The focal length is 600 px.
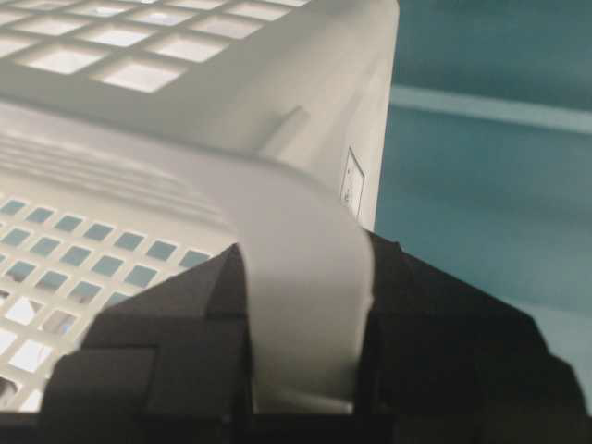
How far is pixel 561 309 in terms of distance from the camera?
1.408ft

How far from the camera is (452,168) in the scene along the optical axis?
399 millimetres

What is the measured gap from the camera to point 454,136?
1.263 feet

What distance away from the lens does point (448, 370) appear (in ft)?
0.283

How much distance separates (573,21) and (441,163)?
0.120 m

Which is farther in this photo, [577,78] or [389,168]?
[389,168]

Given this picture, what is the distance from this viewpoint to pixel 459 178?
1.317 feet

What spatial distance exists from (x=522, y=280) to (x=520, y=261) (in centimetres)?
1.8

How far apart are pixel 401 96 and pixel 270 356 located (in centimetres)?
31.5

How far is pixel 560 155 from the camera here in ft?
1.184

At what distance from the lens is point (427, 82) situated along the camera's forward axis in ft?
1.225

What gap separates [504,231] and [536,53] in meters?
0.129

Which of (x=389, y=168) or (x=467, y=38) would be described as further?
(x=389, y=168)

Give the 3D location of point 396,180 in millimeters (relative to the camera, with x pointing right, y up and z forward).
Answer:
(74, 35, 425)

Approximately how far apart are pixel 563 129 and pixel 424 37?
98 mm

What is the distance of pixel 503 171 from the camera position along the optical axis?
0.383 m

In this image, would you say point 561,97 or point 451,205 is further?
point 451,205

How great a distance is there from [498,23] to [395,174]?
0.415 feet

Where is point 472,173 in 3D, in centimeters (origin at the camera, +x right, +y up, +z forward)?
(11.8, 3.8, 39.5)

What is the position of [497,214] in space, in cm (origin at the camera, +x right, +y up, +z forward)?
(13.8, 1.1, 40.5)

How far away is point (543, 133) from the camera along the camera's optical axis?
357 mm
